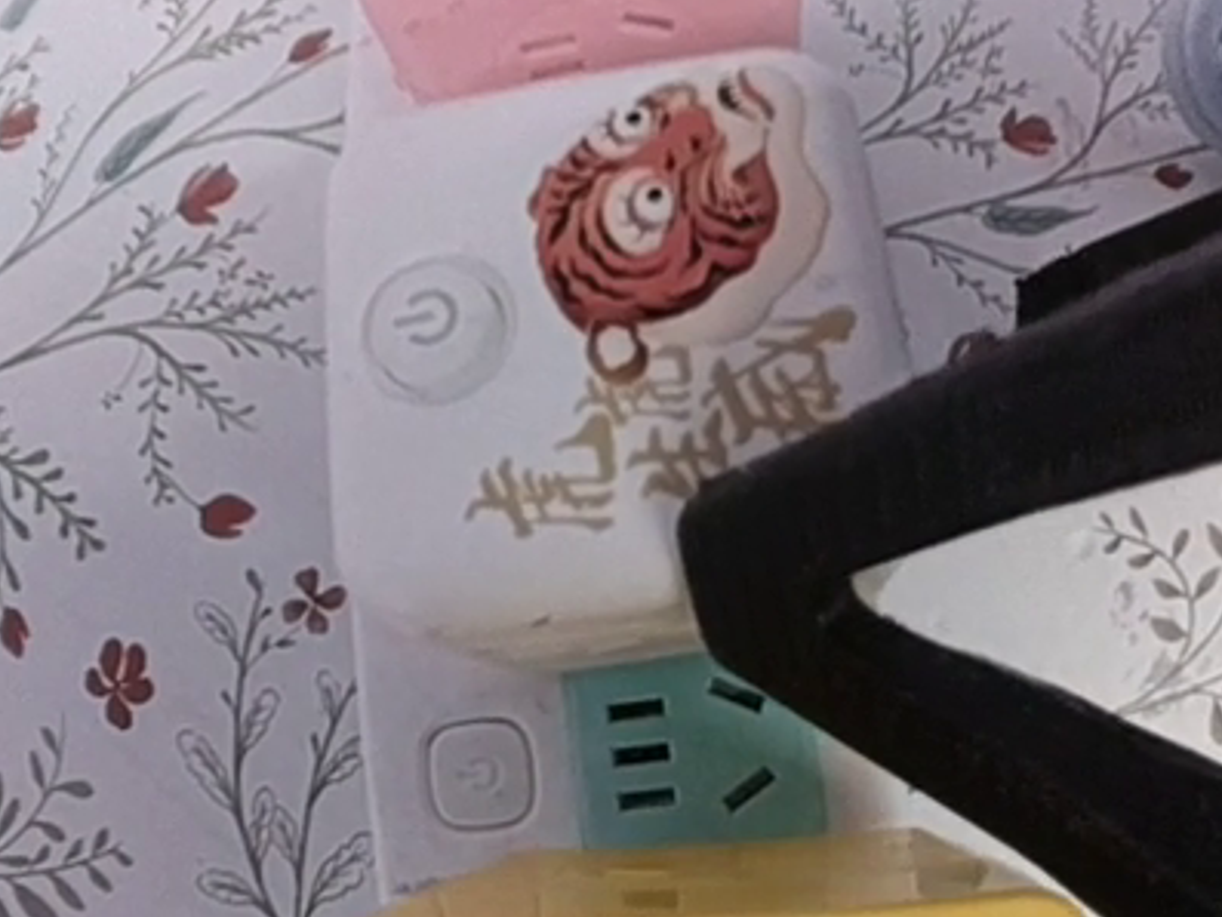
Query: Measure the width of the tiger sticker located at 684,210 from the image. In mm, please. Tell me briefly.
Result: The tiger sticker located at 684,210: about 28 millimetres.
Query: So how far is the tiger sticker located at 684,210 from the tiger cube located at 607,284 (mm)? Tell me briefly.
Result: About 10 millimetres apart.
